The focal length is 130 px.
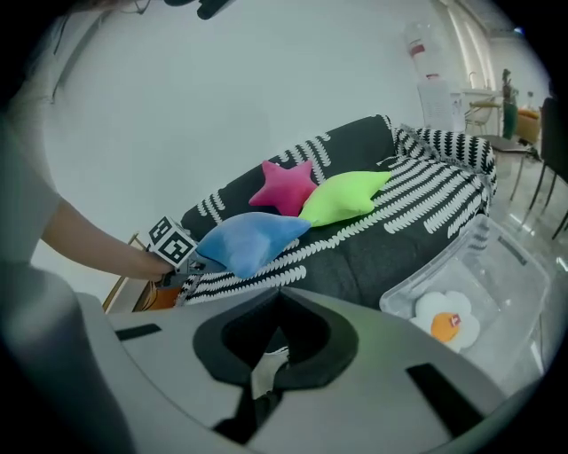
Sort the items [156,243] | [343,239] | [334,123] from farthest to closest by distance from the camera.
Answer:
[334,123]
[343,239]
[156,243]

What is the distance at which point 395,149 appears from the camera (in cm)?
65.6

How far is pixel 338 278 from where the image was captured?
353 mm

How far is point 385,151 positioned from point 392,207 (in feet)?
1.753

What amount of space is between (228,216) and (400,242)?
2.698 ft

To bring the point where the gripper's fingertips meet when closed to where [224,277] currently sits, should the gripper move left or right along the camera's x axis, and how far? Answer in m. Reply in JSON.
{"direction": "left", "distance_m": 0.243}

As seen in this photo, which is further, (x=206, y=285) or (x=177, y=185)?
(x=177, y=185)

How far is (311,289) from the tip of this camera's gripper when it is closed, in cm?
30.2

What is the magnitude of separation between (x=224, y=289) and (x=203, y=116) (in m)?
0.887

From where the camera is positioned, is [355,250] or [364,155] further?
[364,155]

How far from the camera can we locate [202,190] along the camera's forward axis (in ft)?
2.591

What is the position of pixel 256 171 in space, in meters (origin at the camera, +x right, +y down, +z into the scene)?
(-0.143, -0.302, 0.732)

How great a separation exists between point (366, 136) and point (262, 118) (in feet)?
2.011

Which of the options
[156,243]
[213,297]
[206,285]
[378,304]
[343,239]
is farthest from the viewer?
[206,285]

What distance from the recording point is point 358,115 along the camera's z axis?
2.142ft

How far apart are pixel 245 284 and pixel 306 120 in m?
0.882

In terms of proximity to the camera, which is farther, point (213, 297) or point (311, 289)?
point (213, 297)

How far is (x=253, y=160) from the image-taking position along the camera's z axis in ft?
2.441

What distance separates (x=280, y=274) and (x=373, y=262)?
29.0 centimetres

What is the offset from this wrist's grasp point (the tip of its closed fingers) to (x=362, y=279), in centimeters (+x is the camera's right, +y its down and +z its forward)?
(22.8, 9.6, 22.2)

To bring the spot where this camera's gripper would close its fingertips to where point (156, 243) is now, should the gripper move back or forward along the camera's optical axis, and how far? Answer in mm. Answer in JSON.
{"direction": "forward", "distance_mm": 91}

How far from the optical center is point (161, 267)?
8.78 inches

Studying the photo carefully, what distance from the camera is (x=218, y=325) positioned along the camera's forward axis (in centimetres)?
5.6

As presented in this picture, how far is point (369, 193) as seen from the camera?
0.389 metres

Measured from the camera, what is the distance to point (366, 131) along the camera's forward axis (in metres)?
0.641

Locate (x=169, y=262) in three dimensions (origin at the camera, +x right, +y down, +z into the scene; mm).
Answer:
(-215, 71, 217)

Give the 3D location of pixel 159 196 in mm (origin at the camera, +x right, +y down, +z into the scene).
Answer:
(-849, -202, 755)
